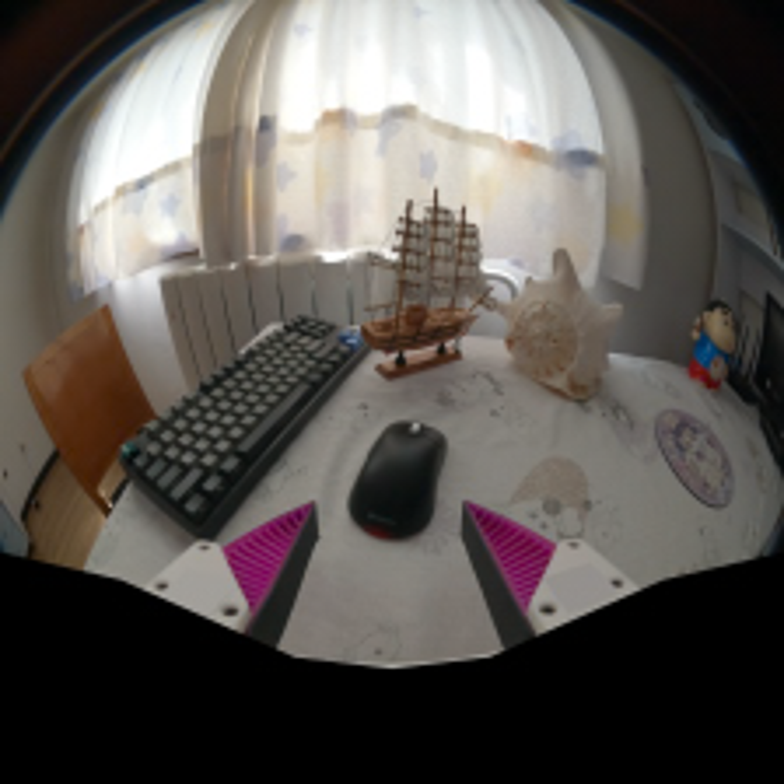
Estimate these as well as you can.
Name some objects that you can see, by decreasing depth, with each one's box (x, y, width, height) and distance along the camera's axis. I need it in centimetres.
white radiator: [161, 252, 357, 136], 70.8 cm
large white seashell: [497, 248, 126, 151], 37.2 cm
wooden model ship: [360, 189, 130, 189], 34.9 cm
black computer mouse: [350, 420, 98, 119], 22.5 cm
black keyboard: [119, 315, 249, 224], 22.1 cm

